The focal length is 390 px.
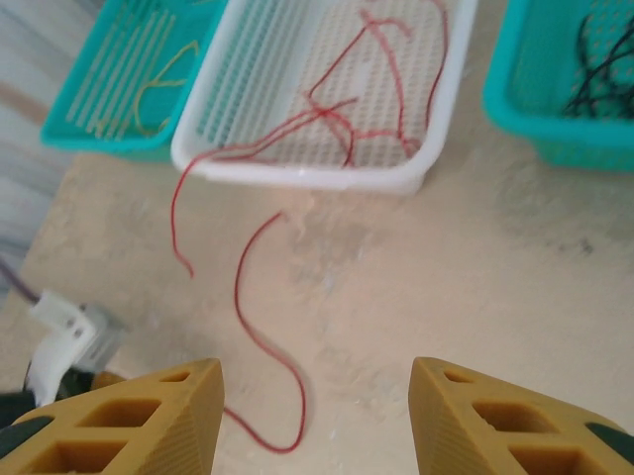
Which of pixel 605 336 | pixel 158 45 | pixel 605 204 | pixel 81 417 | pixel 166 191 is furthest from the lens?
pixel 158 45

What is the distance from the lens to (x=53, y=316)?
301mm

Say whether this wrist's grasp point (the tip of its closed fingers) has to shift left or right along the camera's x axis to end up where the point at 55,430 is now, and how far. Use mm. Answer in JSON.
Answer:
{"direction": "left", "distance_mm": 41}

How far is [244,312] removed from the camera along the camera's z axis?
0.41 metres

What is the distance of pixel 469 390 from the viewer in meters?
0.07

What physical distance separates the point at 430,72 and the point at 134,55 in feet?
1.53

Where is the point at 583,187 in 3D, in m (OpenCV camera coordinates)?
(0.216, -0.038, 0.311)

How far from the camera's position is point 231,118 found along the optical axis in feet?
1.41

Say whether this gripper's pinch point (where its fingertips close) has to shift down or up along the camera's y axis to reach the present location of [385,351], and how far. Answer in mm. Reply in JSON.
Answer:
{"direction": "down", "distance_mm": 66}

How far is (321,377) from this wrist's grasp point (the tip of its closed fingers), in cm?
27.4

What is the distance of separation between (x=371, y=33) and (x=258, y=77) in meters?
0.14

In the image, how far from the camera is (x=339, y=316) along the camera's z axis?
1.193 feet

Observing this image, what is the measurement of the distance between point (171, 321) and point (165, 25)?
1.624 feet

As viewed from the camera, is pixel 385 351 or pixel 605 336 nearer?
pixel 605 336

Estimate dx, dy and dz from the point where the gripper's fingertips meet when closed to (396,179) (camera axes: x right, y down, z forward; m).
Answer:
(0.056, -0.072, 0.174)

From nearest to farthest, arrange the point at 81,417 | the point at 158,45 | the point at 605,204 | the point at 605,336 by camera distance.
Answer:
1. the point at 81,417
2. the point at 605,336
3. the point at 605,204
4. the point at 158,45

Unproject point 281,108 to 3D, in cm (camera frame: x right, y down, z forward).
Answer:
(-4.0, -15.4, 47.5)

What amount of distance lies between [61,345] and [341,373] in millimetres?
223

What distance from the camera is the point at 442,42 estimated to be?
0.41 m

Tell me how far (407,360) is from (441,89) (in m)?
0.21

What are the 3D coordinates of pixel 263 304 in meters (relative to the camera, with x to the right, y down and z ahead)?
(-0.053, 0.071, 0.403)

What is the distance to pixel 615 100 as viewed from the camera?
317 millimetres

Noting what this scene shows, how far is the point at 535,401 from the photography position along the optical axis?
0.07 metres

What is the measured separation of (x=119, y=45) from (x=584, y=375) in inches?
27.49

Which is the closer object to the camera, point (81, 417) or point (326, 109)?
point (81, 417)

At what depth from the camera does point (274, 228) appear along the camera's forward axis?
43.1cm
